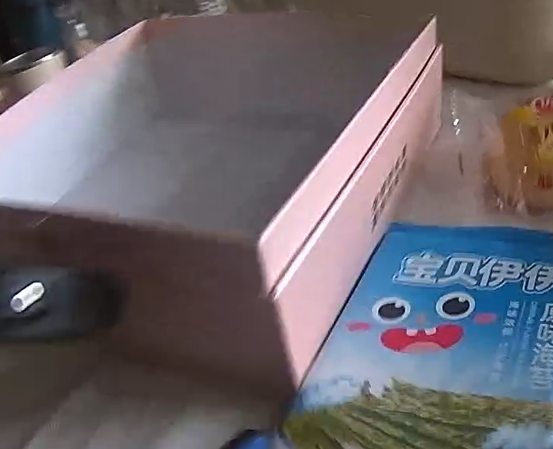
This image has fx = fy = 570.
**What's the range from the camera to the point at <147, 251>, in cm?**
Around 17cm

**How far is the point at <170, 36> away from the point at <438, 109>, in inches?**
Around 7in

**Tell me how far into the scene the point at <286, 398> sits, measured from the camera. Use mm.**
Around 186mm

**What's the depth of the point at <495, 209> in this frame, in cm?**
Around 25cm

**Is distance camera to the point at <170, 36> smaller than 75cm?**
Yep

